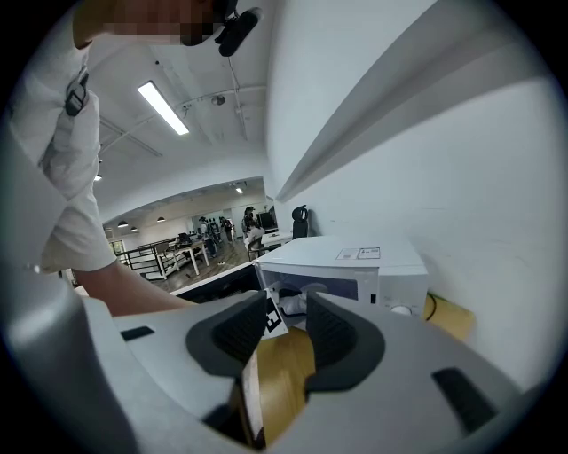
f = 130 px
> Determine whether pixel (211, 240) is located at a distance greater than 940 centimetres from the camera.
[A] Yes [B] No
B
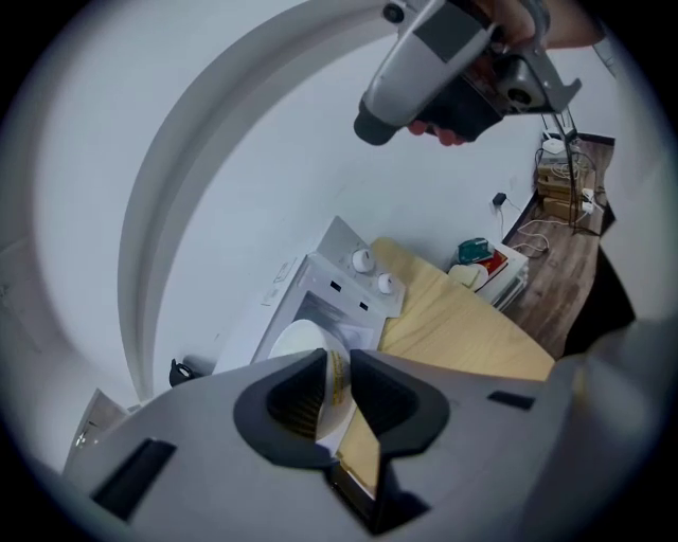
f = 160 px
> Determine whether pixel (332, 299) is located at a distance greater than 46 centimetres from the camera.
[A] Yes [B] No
B
